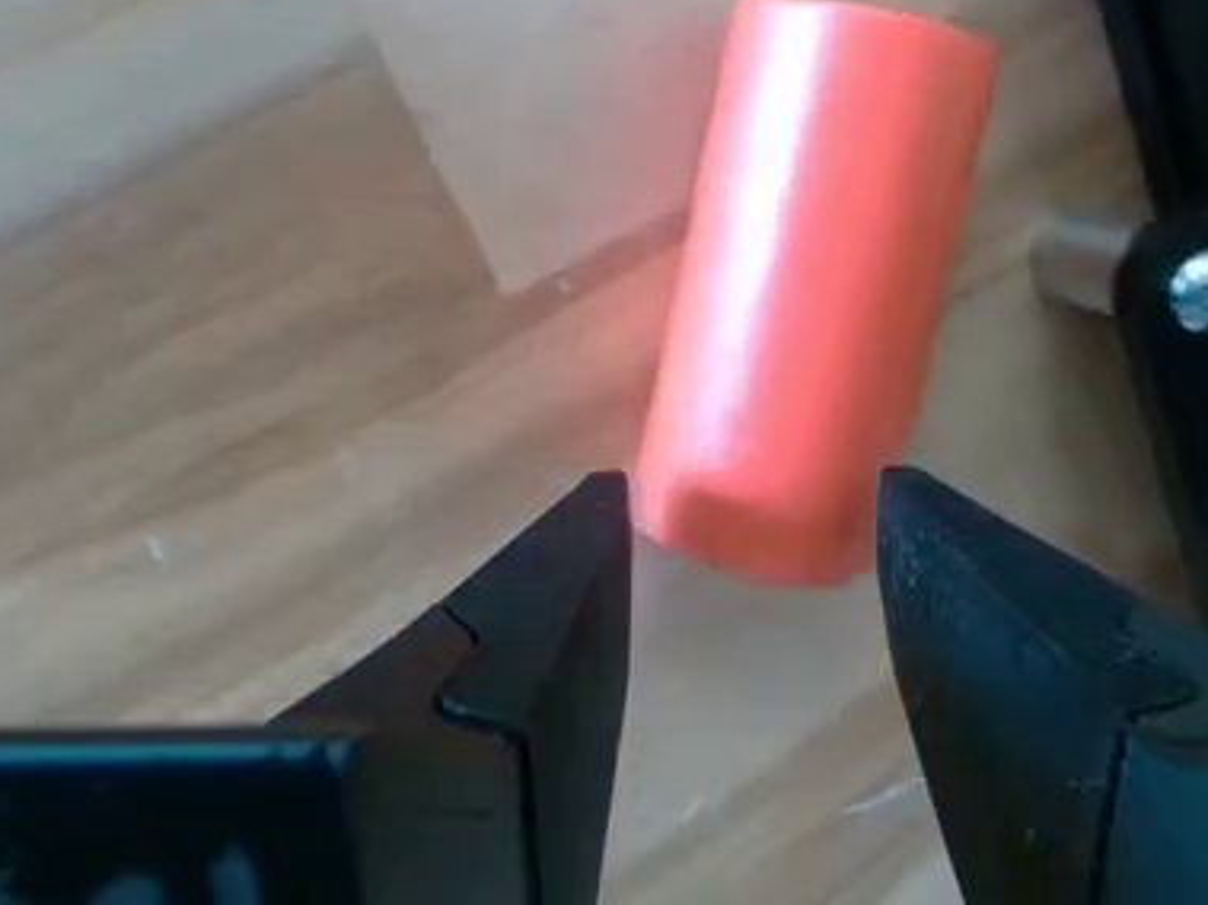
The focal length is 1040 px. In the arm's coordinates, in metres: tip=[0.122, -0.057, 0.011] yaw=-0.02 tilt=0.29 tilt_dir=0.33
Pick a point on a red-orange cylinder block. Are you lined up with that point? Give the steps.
Red-orange cylinder block: pixel (807, 285)
Spot straight below the gripper: (748, 491)
Gap right in the image ≈ 0.008 m
Gap up in the image ≈ 0.022 m
Image right, in the arm's axes = (cos(yaw), sin(yaw)) = (cos(-0.02), sin(-0.02)) = (1.000, -0.020)
Image up, in the arm's axes = (-sin(yaw), cos(yaw)) = (0.020, 1.000)
Move = gap right * image right + gap up * image up = 0.008 * (1.000, -0.020) + 0.022 * (0.020, 1.000) = (0.008, 0.022) m
Target = tip + move = (0.122, -0.057) + (0.008, 0.022) = (0.130, -0.035) m
Length of the move = sqrt(0.008^2 + 0.022^2) = 0.023 m
Lined up (within 0.02 m)? 0.023 >= 0.02, so no
